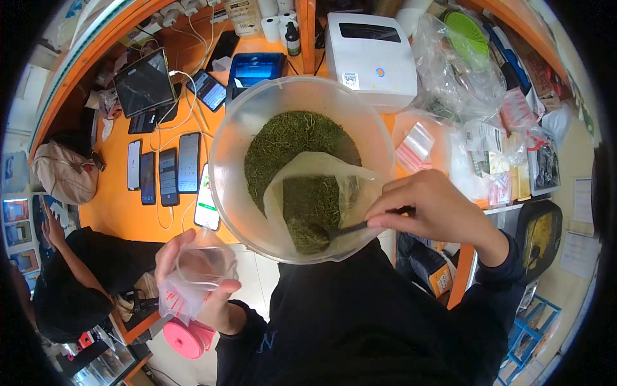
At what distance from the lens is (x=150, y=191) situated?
0.471m

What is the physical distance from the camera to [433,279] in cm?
77.1

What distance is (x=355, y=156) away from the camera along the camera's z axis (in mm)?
355

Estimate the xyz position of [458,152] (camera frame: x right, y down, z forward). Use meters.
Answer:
(0.410, -0.108, 0.420)

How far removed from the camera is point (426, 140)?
448 millimetres

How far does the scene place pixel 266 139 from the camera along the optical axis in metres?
0.345

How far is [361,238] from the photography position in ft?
0.762

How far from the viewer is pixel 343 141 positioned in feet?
1.171

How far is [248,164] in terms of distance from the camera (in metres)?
0.350

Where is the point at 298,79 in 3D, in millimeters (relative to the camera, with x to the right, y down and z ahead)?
(-13, -155, 240)

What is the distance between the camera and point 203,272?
16.2cm
